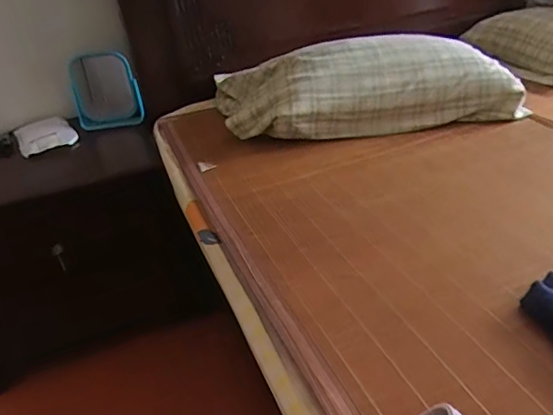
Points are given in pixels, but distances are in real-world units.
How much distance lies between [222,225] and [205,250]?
0.165ft

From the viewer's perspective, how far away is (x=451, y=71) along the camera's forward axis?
3.443ft

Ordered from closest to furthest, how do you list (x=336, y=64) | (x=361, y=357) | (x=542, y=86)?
(x=361, y=357)
(x=336, y=64)
(x=542, y=86)

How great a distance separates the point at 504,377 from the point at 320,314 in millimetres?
221

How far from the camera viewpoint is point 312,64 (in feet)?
3.476

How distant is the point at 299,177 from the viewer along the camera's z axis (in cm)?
94.4

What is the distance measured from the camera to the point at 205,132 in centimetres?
110.0

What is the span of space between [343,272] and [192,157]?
19.36 inches

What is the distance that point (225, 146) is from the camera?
3.439ft

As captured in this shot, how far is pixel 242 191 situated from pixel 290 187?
0.092 meters

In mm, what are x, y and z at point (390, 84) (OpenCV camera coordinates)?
(244, -264, 1034)

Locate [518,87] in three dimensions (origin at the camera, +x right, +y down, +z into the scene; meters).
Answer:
(0.523, -0.258, 1.041)

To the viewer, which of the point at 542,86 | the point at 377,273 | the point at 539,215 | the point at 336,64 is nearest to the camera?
the point at 377,273

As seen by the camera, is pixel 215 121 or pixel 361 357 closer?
pixel 361 357

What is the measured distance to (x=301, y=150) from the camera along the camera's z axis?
102.7 cm

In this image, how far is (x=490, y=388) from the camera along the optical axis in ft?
1.733

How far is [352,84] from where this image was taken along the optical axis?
3.351 feet

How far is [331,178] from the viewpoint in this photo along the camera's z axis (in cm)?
93.4

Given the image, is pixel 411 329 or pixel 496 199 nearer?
pixel 411 329

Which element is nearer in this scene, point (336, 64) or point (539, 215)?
point (539, 215)

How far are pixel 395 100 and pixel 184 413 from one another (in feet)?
3.323

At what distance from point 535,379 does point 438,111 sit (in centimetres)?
66.2

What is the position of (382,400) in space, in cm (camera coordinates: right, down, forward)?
(11.4, 20.8, 52.0)
